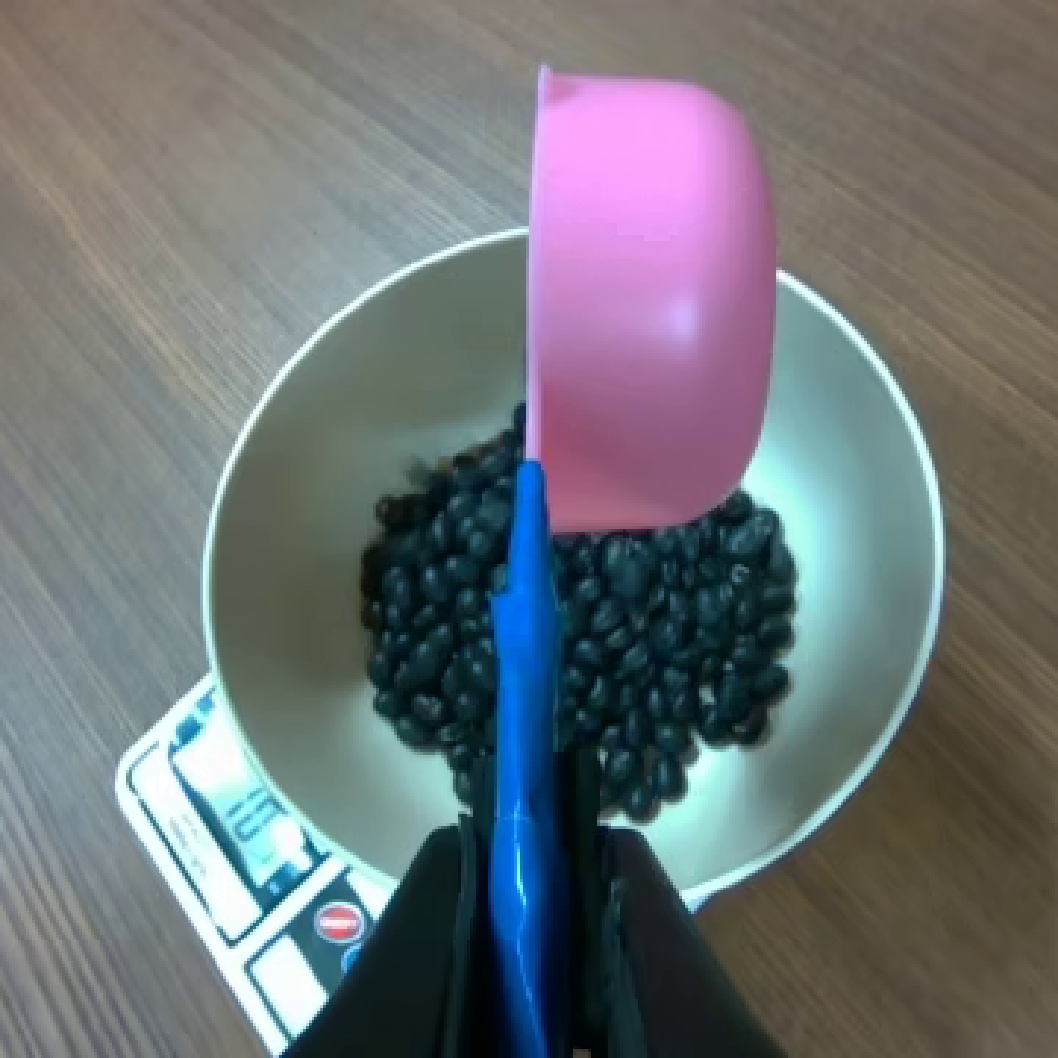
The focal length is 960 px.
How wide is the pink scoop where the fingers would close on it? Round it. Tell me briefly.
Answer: I'd say 4 centimeters.
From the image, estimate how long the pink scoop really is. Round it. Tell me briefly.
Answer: Roughly 7 centimeters.
